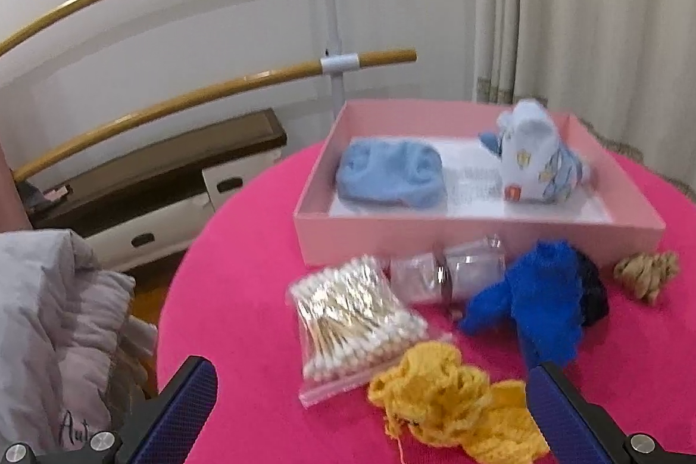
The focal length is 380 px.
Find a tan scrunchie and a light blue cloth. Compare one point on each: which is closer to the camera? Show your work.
Tan scrunchie: at (646, 273), depth ~ 25.4 cm
Light blue cloth: at (390, 178), depth ~ 39.1 cm
Depths: 25.4 < 39.1
Answer: tan scrunchie
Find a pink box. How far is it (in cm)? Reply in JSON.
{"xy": [478, 233], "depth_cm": 29.9}
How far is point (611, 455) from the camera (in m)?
0.063
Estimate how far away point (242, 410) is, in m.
0.239
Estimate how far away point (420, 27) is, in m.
1.572
